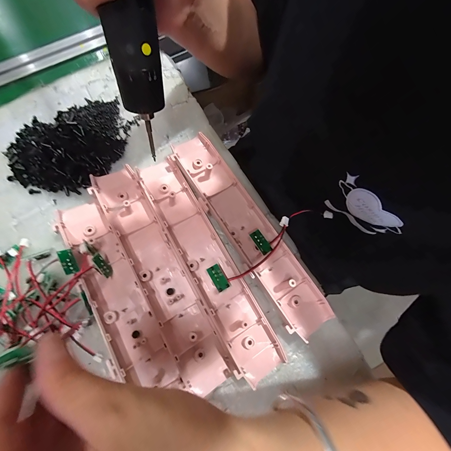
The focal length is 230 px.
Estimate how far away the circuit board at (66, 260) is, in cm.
24.7
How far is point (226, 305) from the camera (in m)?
0.256
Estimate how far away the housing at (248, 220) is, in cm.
27.5
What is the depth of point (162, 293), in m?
0.254
